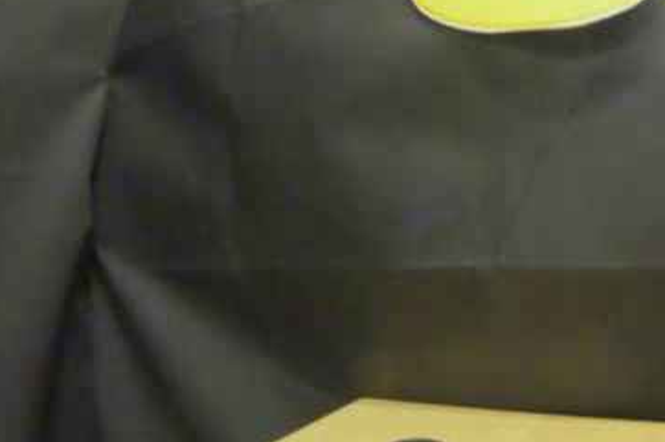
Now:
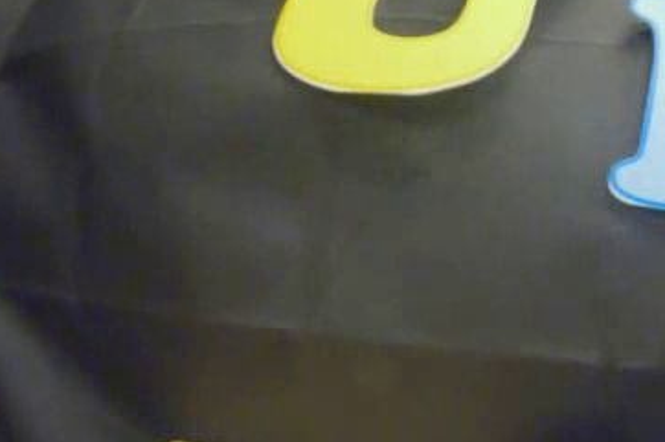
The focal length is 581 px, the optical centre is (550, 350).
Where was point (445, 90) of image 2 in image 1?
[603, 20]
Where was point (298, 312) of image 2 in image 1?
[487, 250]
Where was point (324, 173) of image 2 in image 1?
[491, 112]
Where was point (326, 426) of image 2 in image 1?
[525, 363]
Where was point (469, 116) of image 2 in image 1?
[625, 45]
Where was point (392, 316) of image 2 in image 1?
[585, 243]
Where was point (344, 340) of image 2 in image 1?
[538, 272]
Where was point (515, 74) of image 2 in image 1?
[662, 2]
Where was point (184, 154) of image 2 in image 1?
[340, 111]
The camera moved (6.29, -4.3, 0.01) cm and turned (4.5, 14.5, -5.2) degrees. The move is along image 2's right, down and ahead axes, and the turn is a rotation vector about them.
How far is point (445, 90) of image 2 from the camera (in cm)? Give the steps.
Same point in image 1: (603, 20)
Lens distortion: too large to triangulate
Depth by eye: about 60.2 cm
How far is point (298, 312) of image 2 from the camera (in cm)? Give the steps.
Same point in image 1: (487, 250)
Lens distortion: too large to triangulate
Depth by eye: about 60.5 cm
